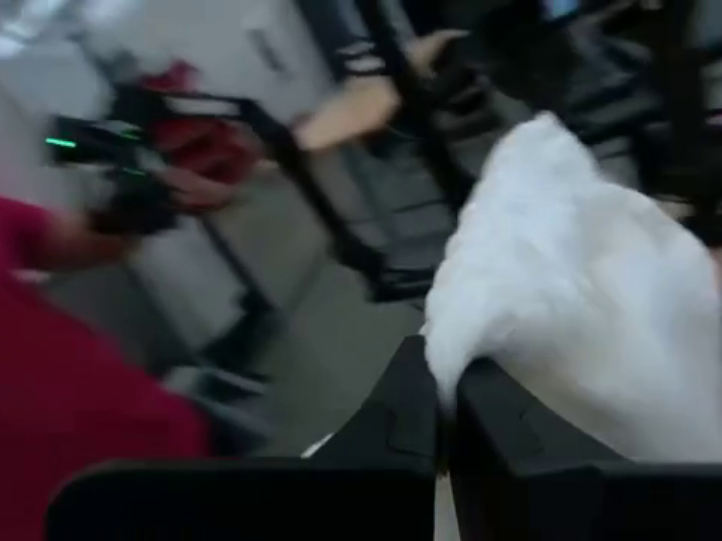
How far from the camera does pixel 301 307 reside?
9.699 ft

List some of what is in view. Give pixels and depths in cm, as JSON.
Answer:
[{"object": "white garment", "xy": [483, 338], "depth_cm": 9.2}]

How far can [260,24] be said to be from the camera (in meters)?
3.357

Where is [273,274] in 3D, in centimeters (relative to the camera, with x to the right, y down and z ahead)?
(-54.1, 2.3, 308.0)

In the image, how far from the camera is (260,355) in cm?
273.3

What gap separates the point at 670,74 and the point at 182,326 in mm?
2251

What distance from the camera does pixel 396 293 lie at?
1.026 meters

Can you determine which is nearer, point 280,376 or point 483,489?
point 483,489

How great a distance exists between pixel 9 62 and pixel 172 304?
1410 millimetres

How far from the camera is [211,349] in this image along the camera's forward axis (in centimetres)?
247.1

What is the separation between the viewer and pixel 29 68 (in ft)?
8.210

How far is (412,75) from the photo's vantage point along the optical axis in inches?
30.81

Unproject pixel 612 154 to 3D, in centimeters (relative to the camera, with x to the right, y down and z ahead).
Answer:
(59.9, -27.7, 113.2)

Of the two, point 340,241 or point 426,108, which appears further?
point 340,241

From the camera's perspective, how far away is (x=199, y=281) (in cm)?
256.3

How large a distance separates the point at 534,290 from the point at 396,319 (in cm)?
234.9

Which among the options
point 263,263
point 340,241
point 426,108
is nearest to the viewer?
point 426,108

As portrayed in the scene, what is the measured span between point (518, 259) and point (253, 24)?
3700 mm
